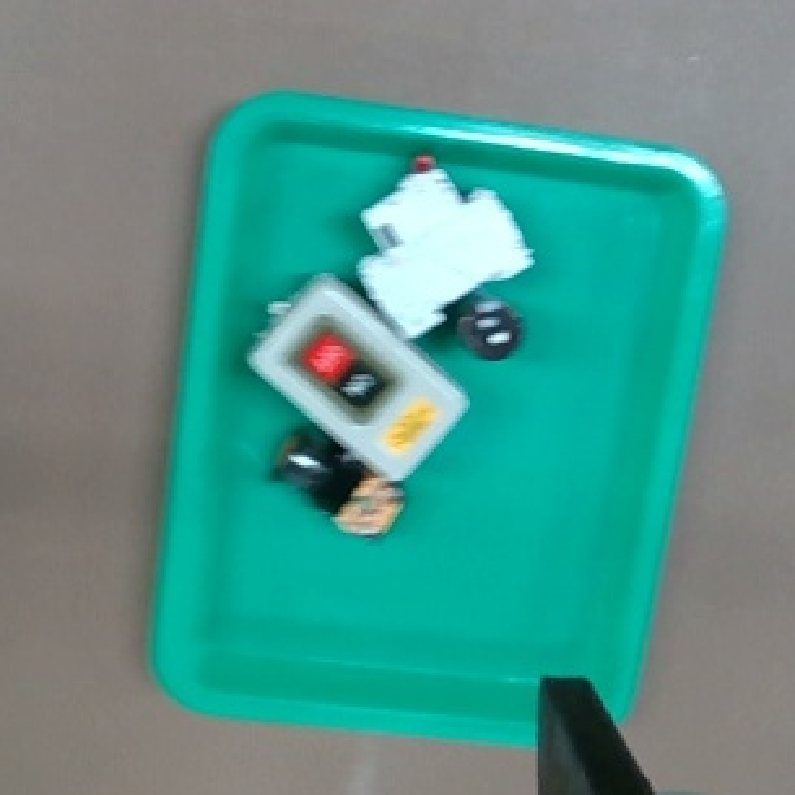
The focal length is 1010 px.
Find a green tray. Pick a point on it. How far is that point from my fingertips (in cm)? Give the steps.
Where the fingertips would meet: pixel (246, 701), depth: about 16.4 cm
Green tray: pixel (513, 580), depth: about 56.4 cm
Ahead = object depth - fingertip depth = 56.4 - 16.4 = 40.0 cm
Right of the fingertips: about 12.4 cm
Down from the fingertips: about 8.4 cm
Straight-line distance = sqrt(ahead^2 + right^2 + down^2) = sqrt(40.0^2 + 12.4^2 + 8.4^2) = 42.7 cm
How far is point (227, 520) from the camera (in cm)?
55.1
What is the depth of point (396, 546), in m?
0.558
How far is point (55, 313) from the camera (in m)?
0.532
